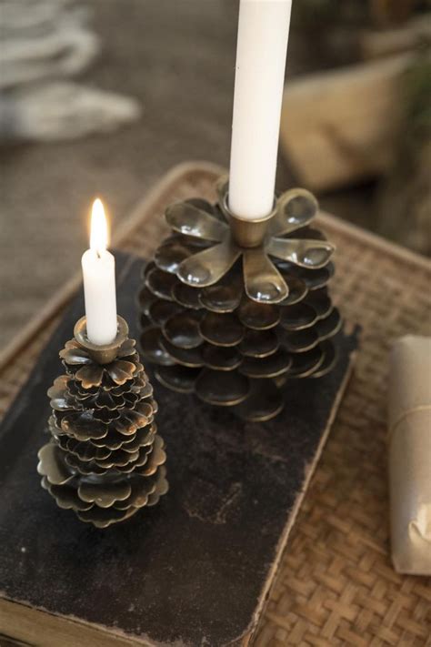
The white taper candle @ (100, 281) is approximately 1.2 centimetres in width.
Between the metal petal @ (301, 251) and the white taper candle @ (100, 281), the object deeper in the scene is the metal petal.
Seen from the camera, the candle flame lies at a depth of 55.0 centimetres.
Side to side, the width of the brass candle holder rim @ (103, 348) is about 2.1 centimetres.
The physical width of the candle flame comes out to 0.6 centimetres.
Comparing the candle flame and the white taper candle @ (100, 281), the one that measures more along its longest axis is the white taper candle.
